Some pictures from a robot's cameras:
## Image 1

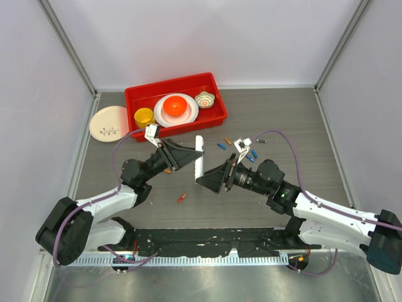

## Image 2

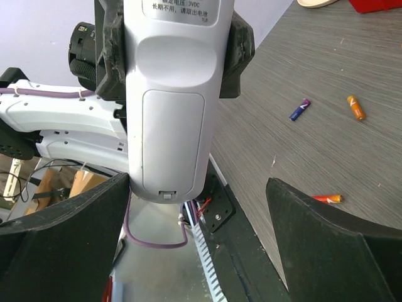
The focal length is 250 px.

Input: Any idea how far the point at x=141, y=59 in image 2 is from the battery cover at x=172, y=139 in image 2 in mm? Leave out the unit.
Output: 38
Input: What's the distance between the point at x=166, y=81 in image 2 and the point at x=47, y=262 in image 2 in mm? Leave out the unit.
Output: 77
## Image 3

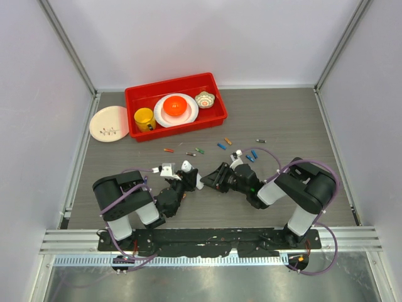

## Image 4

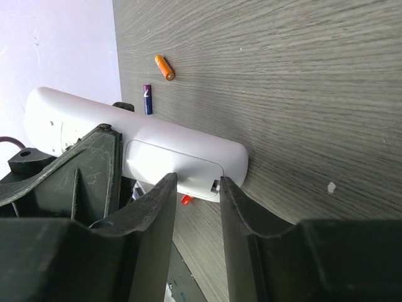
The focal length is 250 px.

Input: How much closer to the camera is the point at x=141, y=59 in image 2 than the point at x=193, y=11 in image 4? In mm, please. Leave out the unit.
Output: 101
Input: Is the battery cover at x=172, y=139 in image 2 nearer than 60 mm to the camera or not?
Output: No.
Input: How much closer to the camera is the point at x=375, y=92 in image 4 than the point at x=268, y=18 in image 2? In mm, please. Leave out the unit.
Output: 576
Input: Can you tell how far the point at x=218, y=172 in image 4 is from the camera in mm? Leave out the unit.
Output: 145
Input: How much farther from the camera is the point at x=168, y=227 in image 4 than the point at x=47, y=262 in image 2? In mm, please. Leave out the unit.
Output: 43
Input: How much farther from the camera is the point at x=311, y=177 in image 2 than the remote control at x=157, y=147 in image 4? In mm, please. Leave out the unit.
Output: 216
